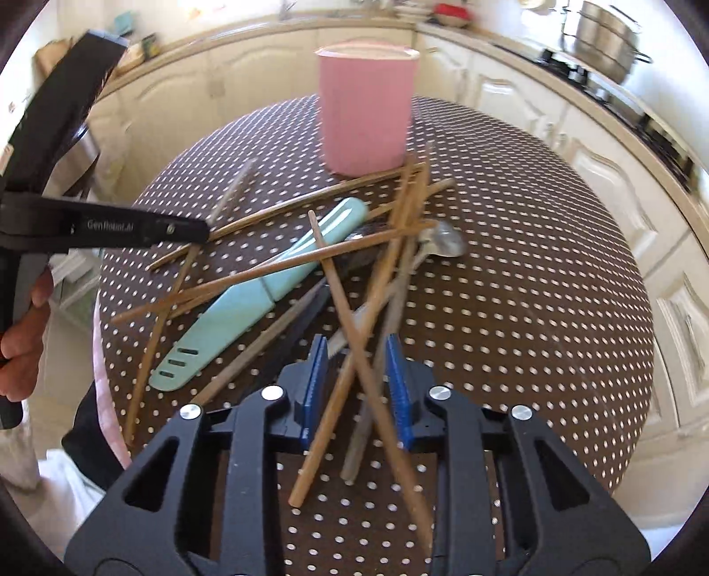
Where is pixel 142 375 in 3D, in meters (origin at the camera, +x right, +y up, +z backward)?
(-0.135, -0.064, -0.123)

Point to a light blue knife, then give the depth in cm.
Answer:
(262, 283), 15.7 cm

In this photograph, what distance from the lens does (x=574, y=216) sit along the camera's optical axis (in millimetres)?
222

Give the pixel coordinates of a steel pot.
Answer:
[607, 35]

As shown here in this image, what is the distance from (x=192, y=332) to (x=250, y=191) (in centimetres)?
13.2

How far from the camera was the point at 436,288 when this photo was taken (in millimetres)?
171

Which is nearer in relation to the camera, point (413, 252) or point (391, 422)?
point (391, 422)

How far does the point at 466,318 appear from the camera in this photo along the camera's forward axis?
0.159m

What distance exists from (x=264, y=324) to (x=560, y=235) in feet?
0.845

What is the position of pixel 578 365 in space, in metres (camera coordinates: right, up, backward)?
(0.156, -0.065, -0.137)

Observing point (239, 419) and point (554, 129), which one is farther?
point (554, 129)

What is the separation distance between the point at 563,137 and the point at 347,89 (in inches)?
24.88

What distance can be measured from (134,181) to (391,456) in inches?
59.67

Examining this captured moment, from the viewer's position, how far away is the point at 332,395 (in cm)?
12.9

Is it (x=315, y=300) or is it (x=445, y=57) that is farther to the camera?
(x=445, y=57)

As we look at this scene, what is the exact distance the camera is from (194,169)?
242mm

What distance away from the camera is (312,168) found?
23.7cm

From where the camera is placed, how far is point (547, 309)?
0.163 meters

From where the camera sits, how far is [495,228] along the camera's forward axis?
202 millimetres

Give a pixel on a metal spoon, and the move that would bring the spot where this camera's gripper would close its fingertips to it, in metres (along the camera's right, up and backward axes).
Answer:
(443, 241), offset (0.058, 0.058, -0.052)
